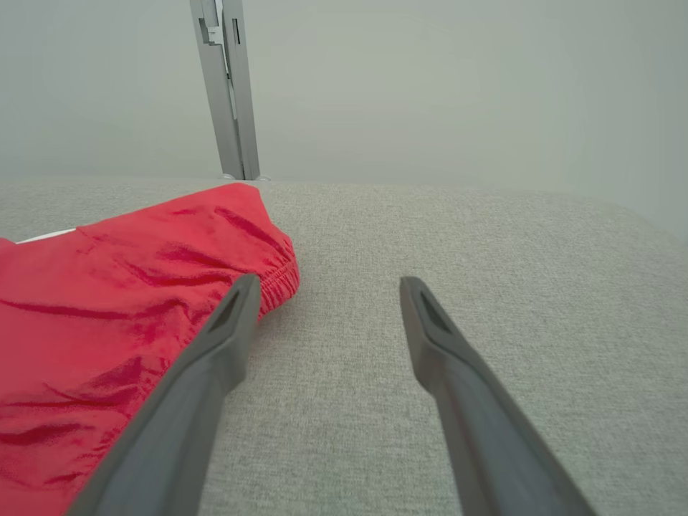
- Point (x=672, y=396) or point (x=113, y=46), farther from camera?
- Point (x=113, y=46) lies farther out.
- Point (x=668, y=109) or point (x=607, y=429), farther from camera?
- Point (x=668, y=109) lies farther out.
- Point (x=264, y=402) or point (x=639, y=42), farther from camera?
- Point (x=639, y=42) lies farther out.
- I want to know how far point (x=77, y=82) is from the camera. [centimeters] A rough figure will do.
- Maybe 57 cm.
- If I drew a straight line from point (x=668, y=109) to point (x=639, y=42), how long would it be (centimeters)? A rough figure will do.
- ~13 cm
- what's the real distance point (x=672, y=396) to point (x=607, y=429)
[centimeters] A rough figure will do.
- Straight line: 5 cm.
